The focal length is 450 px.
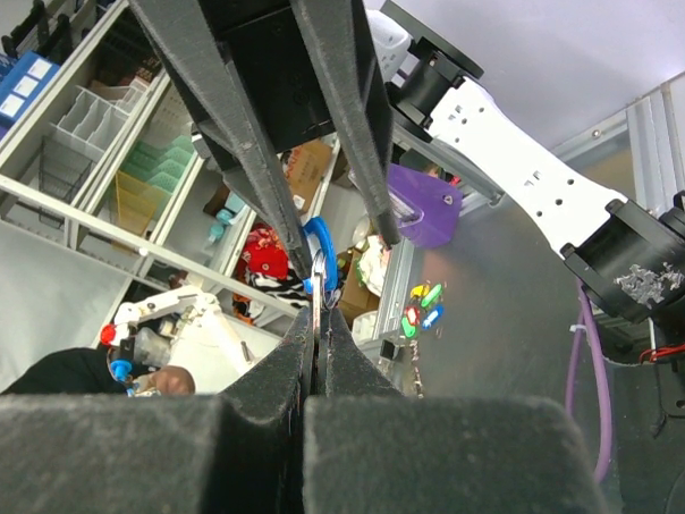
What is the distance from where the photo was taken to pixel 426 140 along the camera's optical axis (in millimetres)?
464

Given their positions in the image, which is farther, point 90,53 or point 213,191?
point 213,191

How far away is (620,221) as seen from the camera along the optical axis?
333mm

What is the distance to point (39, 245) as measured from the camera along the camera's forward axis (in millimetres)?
2046

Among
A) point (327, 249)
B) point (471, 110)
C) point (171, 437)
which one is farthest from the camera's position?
point (471, 110)

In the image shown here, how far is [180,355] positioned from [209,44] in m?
2.31

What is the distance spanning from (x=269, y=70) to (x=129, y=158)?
7.035ft

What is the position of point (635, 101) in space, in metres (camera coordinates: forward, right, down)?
(0.560, 0.373, -0.197)

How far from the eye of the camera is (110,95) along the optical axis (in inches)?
81.63

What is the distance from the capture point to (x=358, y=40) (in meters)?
0.15

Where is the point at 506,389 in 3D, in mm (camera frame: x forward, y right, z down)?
(541, 200, 162)

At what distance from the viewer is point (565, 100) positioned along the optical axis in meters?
0.59

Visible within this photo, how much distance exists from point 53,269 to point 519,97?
85.38 inches

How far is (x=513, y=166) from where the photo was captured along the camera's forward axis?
15.24 inches

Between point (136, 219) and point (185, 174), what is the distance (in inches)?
11.71

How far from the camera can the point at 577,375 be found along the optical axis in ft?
1.54

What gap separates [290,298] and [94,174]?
0.98 metres

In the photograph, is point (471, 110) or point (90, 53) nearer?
point (471, 110)

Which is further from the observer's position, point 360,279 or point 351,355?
point 360,279

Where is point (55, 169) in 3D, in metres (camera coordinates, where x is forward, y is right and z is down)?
(1.898, -1.241, -0.377)

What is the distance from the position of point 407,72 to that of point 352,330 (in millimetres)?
1756

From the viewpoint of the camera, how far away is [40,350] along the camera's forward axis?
1.97 meters

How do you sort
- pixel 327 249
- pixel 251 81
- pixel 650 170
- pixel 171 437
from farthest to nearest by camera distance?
pixel 650 170 > pixel 251 81 > pixel 327 249 > pixel 171 437
